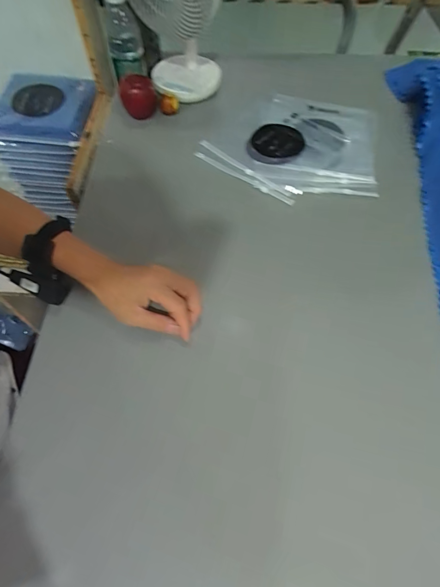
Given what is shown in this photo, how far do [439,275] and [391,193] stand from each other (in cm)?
14.7

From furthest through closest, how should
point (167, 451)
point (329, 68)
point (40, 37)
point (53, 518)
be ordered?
point (329, 68) > point (40, 37) > point (167, 451) > point (53, 518)

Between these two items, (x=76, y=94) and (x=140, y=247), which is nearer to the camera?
(x=140, y=247)

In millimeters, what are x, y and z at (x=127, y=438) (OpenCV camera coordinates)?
(-115, 180, 424)

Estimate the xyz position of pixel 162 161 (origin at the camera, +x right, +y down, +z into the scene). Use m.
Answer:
(-0.102, -0.235, 0.607)

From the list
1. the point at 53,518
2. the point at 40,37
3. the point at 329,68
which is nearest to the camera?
the point at 53,518

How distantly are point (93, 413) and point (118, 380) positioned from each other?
0.160 ft

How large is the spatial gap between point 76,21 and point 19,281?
0.459 m

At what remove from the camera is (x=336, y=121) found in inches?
25.43

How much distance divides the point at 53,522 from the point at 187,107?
2.192ft

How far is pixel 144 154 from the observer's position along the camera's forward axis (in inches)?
24.12

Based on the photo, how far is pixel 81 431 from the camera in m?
0.417

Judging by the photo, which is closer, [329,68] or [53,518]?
[53,518]

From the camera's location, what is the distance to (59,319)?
449 mm

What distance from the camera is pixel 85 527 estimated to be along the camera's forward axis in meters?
0.367

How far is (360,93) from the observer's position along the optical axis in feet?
2.492

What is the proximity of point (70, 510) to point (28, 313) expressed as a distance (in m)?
0.700

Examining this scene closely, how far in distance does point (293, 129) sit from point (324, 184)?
5.48 inches

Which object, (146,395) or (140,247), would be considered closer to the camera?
(146,395)

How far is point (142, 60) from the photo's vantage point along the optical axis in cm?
62.4

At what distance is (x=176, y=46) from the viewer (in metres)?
0.652

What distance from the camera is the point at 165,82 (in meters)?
0.642

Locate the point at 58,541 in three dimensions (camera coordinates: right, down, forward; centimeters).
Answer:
(-16.6, 25.5, 35.2)
